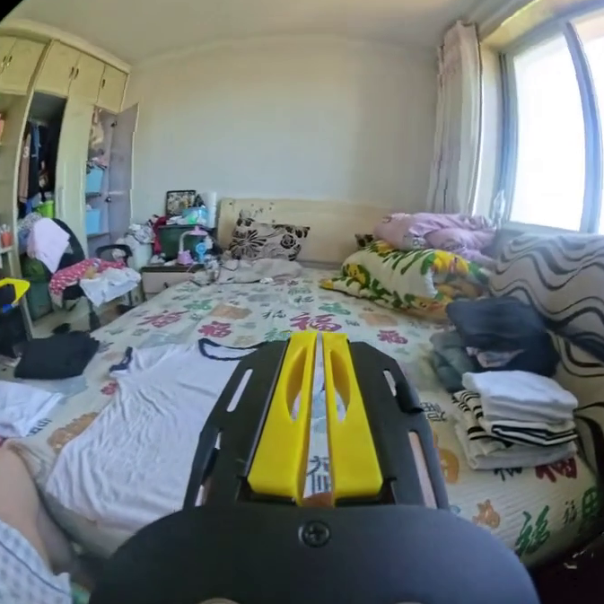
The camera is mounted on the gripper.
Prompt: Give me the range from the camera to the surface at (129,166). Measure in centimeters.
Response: 208.7 centimeters.

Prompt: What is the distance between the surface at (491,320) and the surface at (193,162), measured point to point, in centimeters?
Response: 255.8 centimeters.

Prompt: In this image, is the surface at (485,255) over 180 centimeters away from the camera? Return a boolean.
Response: False

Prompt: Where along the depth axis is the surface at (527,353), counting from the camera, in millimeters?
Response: 450 millimeters.

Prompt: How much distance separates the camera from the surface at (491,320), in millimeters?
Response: 544 millimeters.

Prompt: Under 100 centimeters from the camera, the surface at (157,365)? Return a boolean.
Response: True

